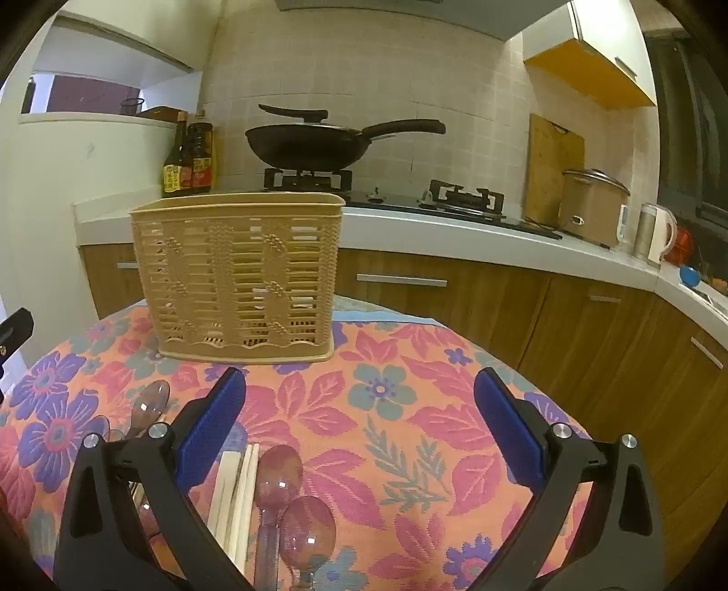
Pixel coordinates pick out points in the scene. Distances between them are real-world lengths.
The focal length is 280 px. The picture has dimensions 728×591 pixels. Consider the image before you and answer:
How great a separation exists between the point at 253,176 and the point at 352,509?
3.317 feet

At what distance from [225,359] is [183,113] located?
81.6 cm

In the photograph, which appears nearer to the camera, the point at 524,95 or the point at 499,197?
the point at 499,197

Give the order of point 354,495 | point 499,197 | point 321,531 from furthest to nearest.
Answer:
1. point 499,197
2. point 354,495
3. point 321,531

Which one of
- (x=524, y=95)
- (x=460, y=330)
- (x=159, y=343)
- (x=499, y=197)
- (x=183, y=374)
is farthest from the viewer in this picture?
(x=524, y=95)

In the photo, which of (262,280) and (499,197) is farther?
(499,197)

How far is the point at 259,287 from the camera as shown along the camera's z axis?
0.710 ft

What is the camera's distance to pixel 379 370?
10.09 inches

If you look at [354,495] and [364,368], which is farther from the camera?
[364,368]

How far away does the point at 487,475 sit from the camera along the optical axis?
15.5 cm

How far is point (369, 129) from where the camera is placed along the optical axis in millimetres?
504

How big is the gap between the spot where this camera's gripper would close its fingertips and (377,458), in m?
0.086

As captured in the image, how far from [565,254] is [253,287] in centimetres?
50.4

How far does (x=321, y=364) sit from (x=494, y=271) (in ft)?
1.105

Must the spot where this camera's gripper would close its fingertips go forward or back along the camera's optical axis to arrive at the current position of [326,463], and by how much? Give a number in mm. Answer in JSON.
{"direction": "forward", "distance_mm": 33}

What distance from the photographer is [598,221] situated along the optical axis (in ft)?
2.091

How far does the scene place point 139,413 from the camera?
0.508ft

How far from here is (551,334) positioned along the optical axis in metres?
0.508

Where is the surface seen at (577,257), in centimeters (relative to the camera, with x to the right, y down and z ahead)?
(40.6, -7.3, 41.3)

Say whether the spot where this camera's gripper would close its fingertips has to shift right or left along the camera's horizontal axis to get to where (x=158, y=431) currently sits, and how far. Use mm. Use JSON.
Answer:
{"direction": "left", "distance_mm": 61}

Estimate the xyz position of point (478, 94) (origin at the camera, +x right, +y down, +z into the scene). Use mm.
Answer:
(430, -746, 773)

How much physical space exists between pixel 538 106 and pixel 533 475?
1.279 meters

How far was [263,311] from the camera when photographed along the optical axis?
22.5cm

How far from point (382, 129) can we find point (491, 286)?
1.211 feet

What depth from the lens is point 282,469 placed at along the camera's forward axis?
15.2 centimetres

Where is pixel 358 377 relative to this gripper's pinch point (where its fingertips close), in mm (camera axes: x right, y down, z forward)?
(-5, 37, 116)

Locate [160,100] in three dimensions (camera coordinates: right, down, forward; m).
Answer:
(-0.811, -0.783, 0.682)
